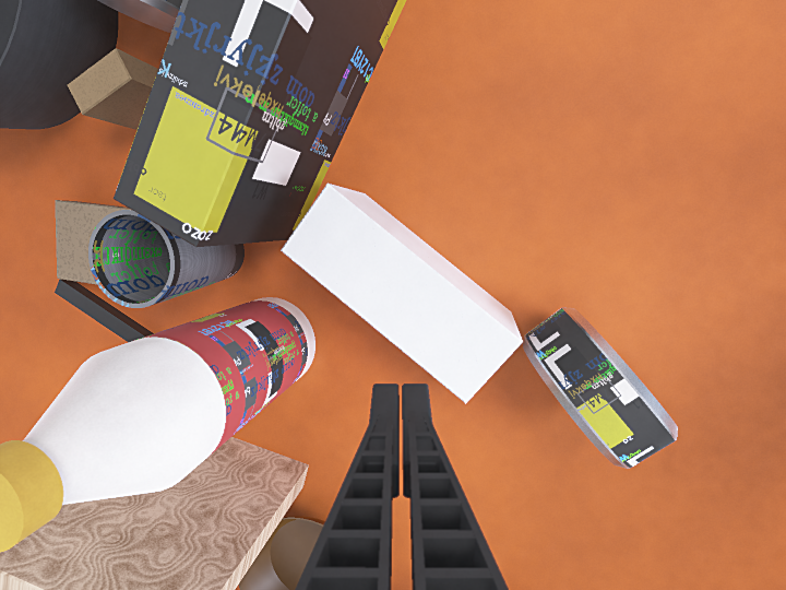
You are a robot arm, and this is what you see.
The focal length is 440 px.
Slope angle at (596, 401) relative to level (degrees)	14°
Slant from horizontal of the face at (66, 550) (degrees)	90°
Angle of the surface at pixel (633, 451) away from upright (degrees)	59°
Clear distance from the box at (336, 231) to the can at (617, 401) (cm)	0.8 cm
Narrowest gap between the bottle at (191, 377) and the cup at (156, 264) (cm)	1.7 cm
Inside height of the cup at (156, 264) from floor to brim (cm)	7.9 cm
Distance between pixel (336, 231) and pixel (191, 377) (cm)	9.4 cm
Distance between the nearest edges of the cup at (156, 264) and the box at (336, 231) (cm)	5.7 cm
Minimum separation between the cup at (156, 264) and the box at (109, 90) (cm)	7.1 cm
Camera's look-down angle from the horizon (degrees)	76°
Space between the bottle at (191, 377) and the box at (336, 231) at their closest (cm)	5.0 cm
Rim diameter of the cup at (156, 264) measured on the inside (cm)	4.8 cm
